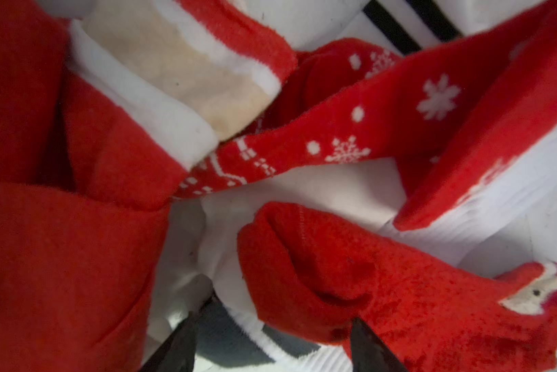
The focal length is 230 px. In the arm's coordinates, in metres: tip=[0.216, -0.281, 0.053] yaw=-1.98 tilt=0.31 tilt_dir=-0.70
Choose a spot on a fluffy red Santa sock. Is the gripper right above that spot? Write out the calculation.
Fluffy red Santa sock: pixel (396, 294)
Where the gripper would land: (275, 320)
Error right in the picture ≈ 0.060 m
Error up in the picture ≈ 0.005 m
Picture right, in the arm's axes = (cos(yaw), sin(yaw)) = (cos(-1.98), sin(-1.98)) = (-0.398, -0.917)
Picture up, in the arm's axes = (-sin(yaw), cos(yaw)) = (0.917, -0.398)
Move = error right * picture right + error up * picture up = 0.060 * (-0.398, -0.917) + 0.005 * (0.917, -0.398) = (-0.019, -0.057) m
New position = tip + move = (0.216, -0.281) + (-0.019, -0.057) = (0.197, -0.338) m
Length of the move = sqrt((-0.019)^2 + (-0.057)^2) = 0.060 m
Lined up (within 0.02 m)? 0.060 >= 0.02, so no
